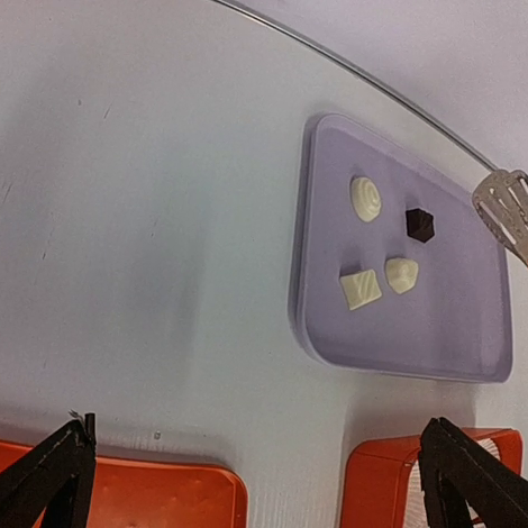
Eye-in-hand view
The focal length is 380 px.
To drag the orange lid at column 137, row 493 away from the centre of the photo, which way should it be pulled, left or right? left
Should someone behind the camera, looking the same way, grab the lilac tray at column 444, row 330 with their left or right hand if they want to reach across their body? left
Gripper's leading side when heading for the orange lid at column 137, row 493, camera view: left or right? left
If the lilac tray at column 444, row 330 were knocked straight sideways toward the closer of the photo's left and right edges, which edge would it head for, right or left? right
